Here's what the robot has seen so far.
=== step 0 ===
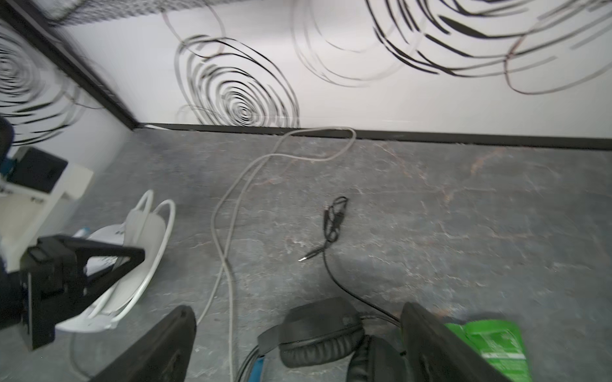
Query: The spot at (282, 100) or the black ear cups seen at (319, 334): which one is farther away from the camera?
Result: The spot at (282, 100)
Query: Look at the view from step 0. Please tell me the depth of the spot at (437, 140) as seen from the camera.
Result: 430 millimeters
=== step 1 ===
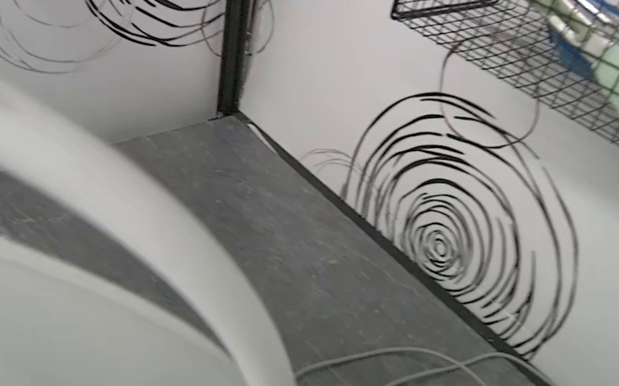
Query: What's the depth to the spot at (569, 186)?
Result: 556 millimeters
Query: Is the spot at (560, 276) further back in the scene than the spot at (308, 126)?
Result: Nope
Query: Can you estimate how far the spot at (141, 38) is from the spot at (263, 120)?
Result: 236 millimeters
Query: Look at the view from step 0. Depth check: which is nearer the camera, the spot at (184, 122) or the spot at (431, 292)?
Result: The spot at (431, 292)
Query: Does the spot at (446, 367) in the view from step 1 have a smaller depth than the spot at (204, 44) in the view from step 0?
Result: Nope
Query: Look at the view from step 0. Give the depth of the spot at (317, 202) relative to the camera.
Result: 407 millimeters
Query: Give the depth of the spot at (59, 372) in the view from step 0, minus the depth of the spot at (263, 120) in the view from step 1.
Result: -542 millimeters
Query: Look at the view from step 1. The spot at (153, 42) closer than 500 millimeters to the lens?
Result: Nope
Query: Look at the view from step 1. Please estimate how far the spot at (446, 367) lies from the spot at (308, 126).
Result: 388 millimeters
